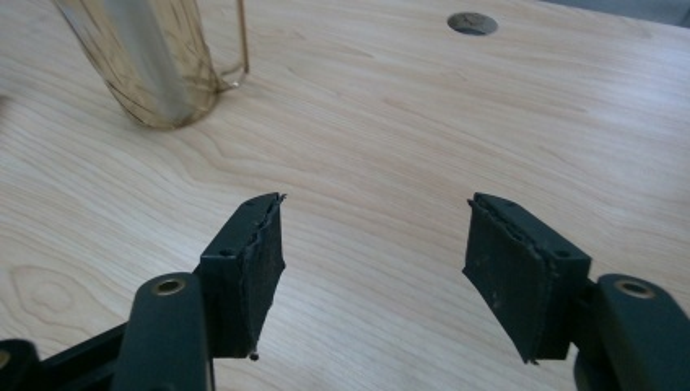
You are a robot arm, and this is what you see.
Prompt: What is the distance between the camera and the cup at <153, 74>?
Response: ~22.4 cm

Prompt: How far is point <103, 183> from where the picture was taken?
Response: ~22.5 cm

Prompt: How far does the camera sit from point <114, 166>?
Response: ~23.4 cm

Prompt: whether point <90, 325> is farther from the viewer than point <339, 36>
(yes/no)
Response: no

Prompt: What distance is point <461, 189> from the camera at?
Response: ~21.9 cm

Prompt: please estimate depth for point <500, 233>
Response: ~8.5 cm

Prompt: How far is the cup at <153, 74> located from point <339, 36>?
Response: ~17.9 cm

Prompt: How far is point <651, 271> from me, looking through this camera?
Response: ~18.3 cm

